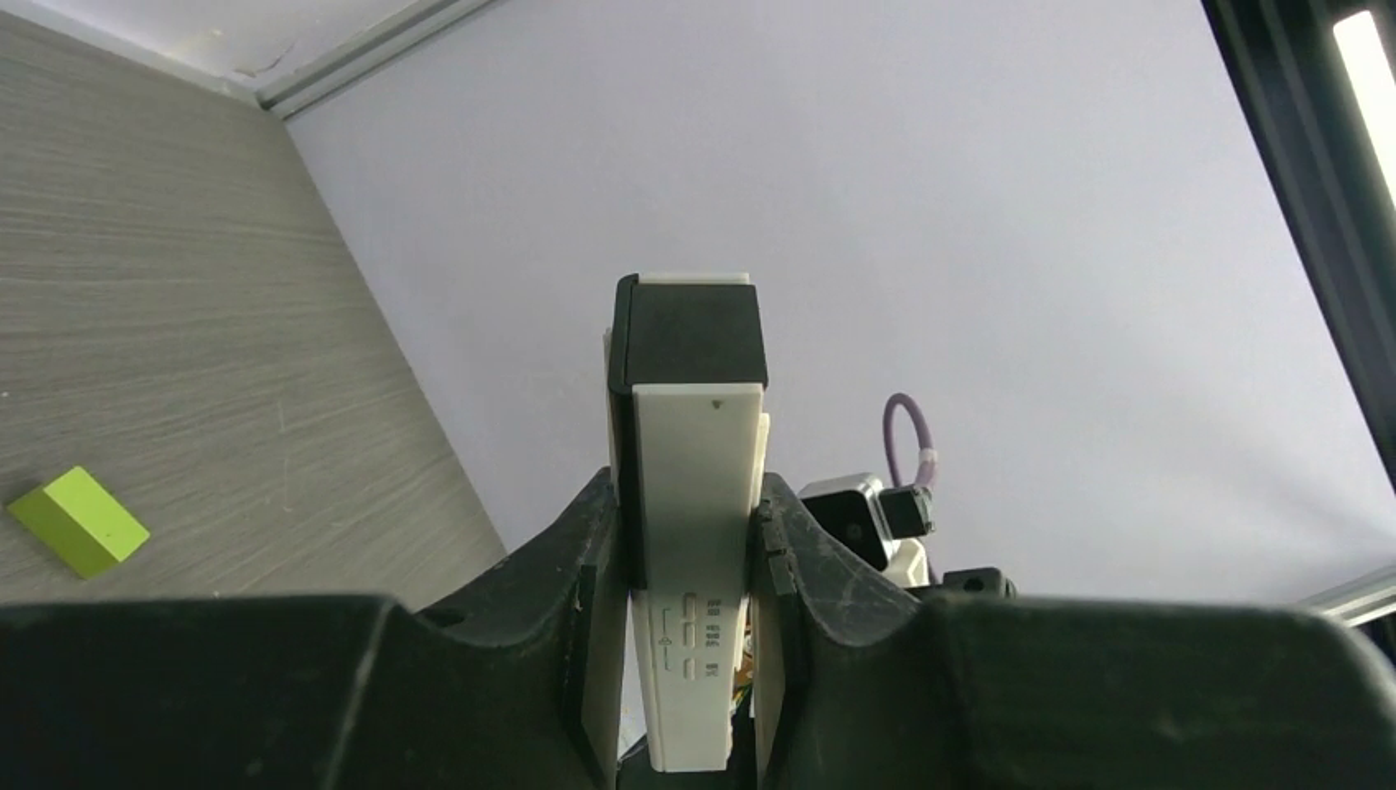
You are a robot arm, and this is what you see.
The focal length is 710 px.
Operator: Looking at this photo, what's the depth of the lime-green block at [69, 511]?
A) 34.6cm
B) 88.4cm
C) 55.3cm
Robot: A)
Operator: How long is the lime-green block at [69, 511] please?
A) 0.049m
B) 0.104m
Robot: A)
